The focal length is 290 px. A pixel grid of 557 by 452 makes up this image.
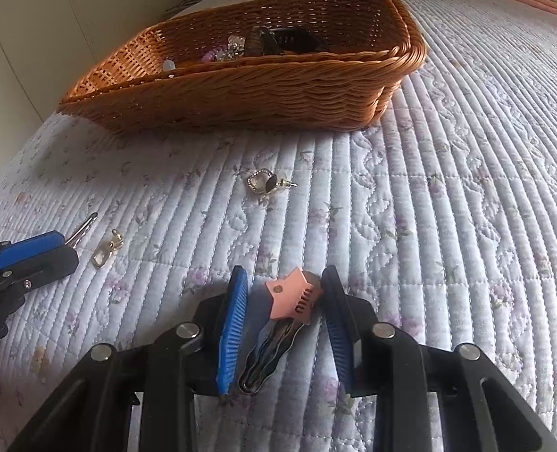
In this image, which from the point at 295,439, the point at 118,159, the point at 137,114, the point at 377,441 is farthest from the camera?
the point at 118,159

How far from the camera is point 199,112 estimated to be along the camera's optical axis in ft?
0.589

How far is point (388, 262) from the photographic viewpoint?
0.122 meters

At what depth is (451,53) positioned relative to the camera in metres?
0.231

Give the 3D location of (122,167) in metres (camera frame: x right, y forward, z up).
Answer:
(-0.125, 0.205, 0.045)

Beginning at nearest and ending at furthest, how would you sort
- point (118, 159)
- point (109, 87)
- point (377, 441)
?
point (377, 441) → point (109, 87) → point (118, 159)

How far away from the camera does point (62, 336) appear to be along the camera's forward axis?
12.6cm

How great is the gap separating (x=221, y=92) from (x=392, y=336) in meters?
0.145

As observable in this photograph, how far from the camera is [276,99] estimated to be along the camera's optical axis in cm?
15.3

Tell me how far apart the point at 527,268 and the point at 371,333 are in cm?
9.5

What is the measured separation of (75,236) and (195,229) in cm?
10.1

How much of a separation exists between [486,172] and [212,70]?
0.166 m

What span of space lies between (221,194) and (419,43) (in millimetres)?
137

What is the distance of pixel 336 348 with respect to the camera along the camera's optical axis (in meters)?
0.088

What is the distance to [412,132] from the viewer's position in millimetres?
166

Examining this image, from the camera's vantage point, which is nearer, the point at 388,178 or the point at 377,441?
the point at 377,441

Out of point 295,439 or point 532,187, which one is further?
point 532,187

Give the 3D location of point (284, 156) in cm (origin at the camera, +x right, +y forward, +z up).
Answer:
(0.4, 17.2, 4.2)

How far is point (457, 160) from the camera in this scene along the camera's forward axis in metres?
0.146

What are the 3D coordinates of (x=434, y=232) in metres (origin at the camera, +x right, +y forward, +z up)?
(0.074, 0.124, -0.004)

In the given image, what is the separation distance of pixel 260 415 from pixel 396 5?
26.6cm

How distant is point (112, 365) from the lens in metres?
0.064
